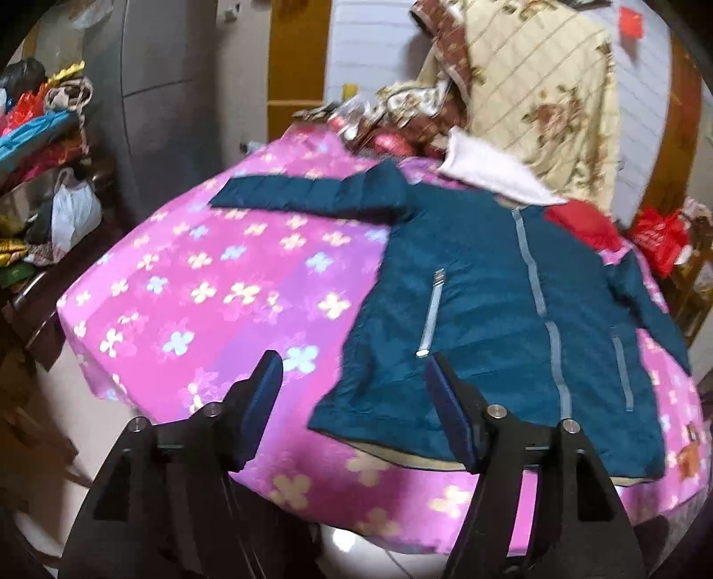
Question: Point to the jacket. Write 'NOT_FOUND' for anything that's not in the picture.
Answer: <481, 312>

Question: Where in the image can you see a cream quilt? Write 'NOT_FOUND' for anything that's not in the picture.
Answer: <544, 98>

Question: Say the depth of the spot at <354, 217>. I need it in inches.
Answer: 20.3 inches

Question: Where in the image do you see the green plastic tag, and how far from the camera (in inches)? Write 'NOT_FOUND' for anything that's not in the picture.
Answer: NOT_FOUND

